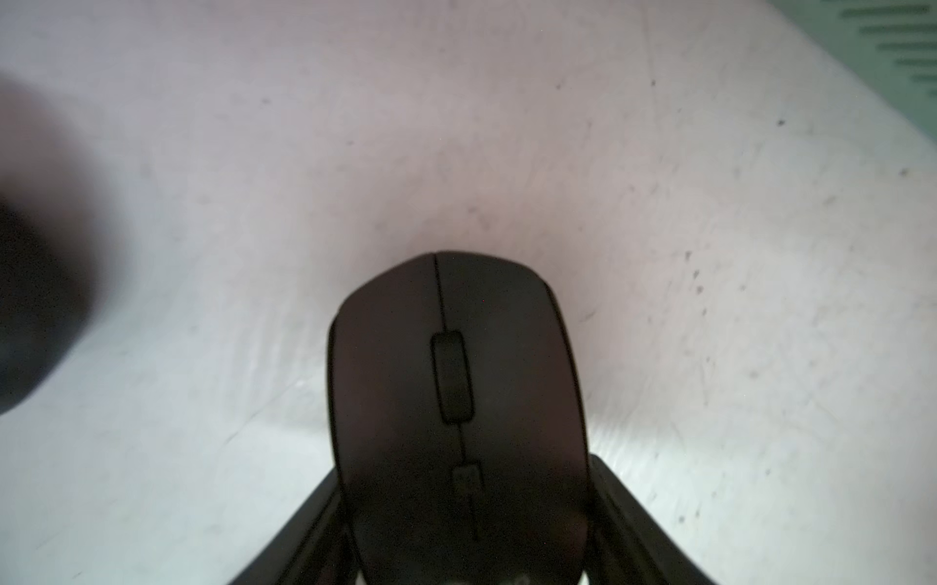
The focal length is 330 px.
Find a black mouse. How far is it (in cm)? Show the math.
Pixel: (460, 447)
Edge pixels: (331, 429), (582, 413)
Apparent size = sqrt((582 - 331)**2 + (429 - 413)**2) = 252 px
True size ~ 5.7 cm
Distance from the camera = focal length * true size / apparent size = 330 * 5.7 / 252 = 7.5 cm
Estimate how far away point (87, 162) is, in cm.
8.3
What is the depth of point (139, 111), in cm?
8.1
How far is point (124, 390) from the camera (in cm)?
9.9
